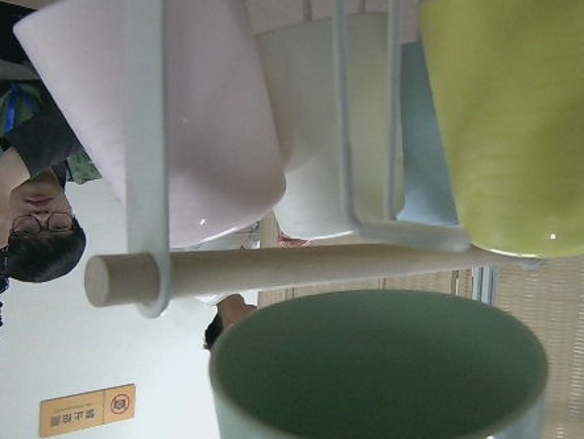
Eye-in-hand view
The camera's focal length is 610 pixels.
[request] What distance is there between the point at [70, 73] and the point at [409, 218]?
A: 3.8 inches B: 6.2 inches
[reply] B
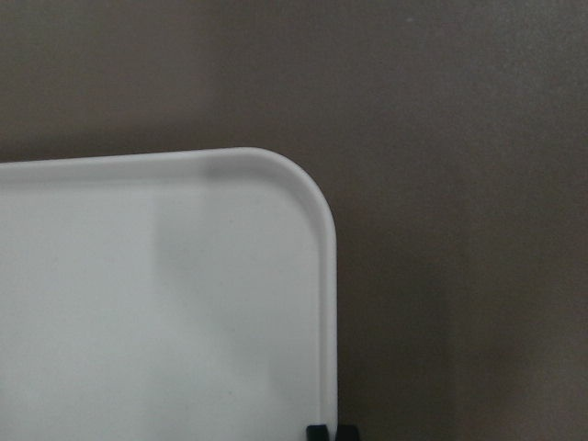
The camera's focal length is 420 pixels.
[request] What distance is there between the point at [124, 118] and the point at [515, 186]?
A: 72.1 inches B: 15.2 inches C: 7.0 inches D: 33.1 inches
[reply] C
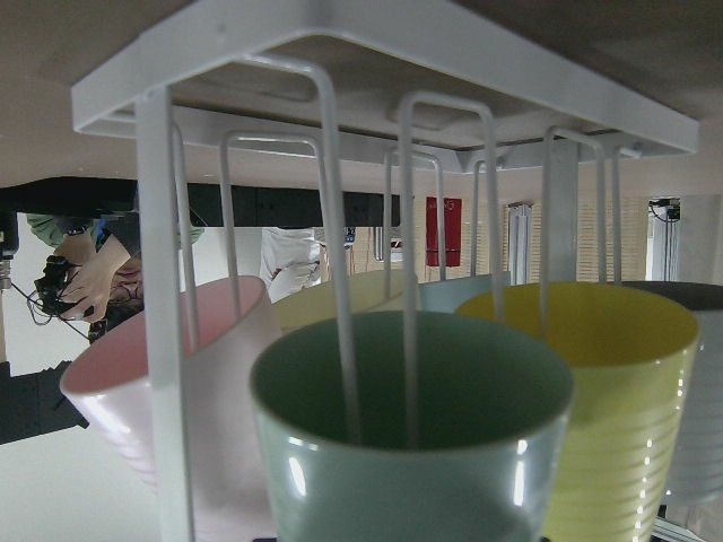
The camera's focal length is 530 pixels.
[request] What distance is there between the point at [482, 473] and the point at [664, 24]?
A: 4.3 inches B: 12.7 inches C: 7.4 inches D: 2.5 inches
[reply] A
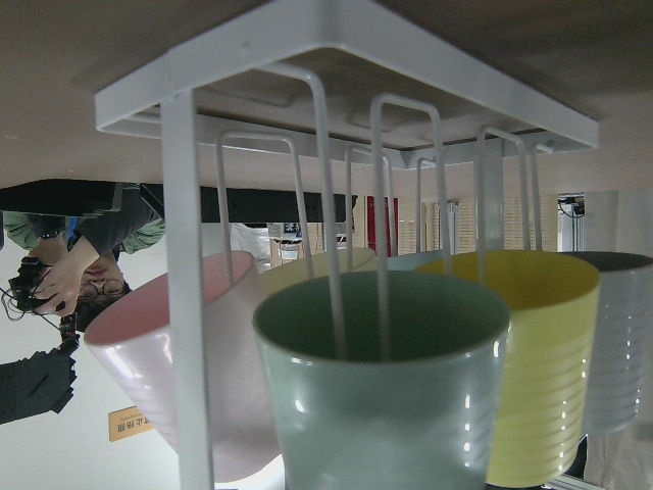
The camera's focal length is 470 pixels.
[request] What distance is there between the point at [472, 372] and the point at [295, 39]?
A: 3.6 inches B: 1.7 inches
[reply] A
